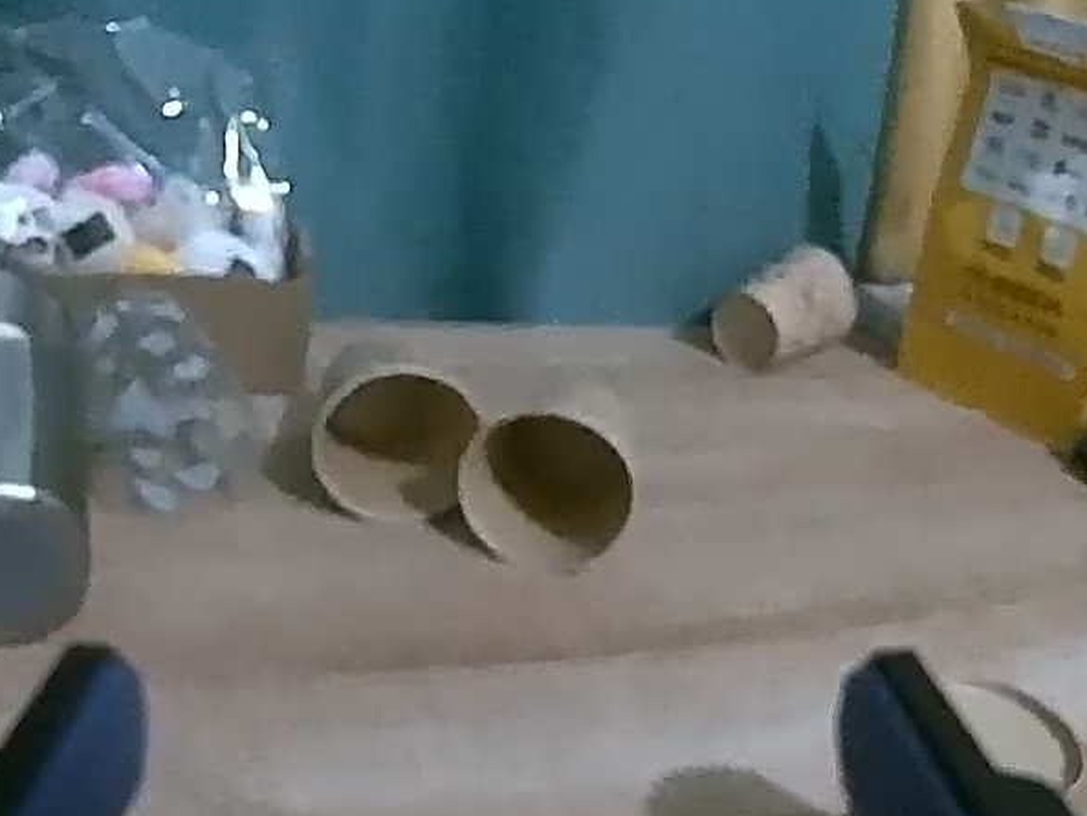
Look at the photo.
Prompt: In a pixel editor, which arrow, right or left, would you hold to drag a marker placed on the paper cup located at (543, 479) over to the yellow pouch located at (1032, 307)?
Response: Right

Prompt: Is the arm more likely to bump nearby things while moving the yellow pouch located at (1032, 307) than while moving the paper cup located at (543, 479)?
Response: Yes

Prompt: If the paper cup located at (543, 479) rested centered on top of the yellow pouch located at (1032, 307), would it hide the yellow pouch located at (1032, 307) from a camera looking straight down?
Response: No

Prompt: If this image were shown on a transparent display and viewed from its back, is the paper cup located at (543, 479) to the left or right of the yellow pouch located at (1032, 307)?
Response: Right

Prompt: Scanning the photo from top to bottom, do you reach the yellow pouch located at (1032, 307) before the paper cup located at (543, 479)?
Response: Yes

